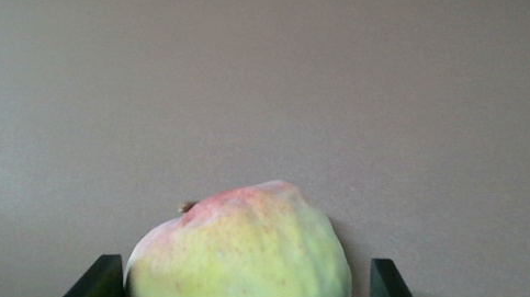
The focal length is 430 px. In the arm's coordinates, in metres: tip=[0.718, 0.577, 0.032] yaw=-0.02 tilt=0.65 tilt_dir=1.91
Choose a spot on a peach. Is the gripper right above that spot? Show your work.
Peach: at (239, 288)
Going straight down, the gripper lands at: (251, 267)
Gap right in the picture ~ 0.008 m, after correcting for the viewing angle (in raw pixels, the point is left of the landing spot)
Gap up in the picture ~ -0.011 m
Picture right, in the arm's axes = (cos(yaw), sin(yaw)) = (cos(-0.02), sin(-0.02)) = (1.000, -0.020)
Picture up, in the arm's axes = (-sin(yaw), cos(yaw)) = (0.020, 1.000)
Move = gap right * picture right + gap up * picture up = 0.008 * (1.000, -0.020) + (-0.011) * (0.020, 1.000) = (0.008, -0.011) m
Goal = tip + move = (0.718, 0.577) + (0.008, -0.011) = (0.726, 0.566) m
Length of the move = sqrt(0.008**2 + (-0.011)**2) = 0.014 m
Lined up (within 0.02 m)? 0.014 < 0.02, so yes
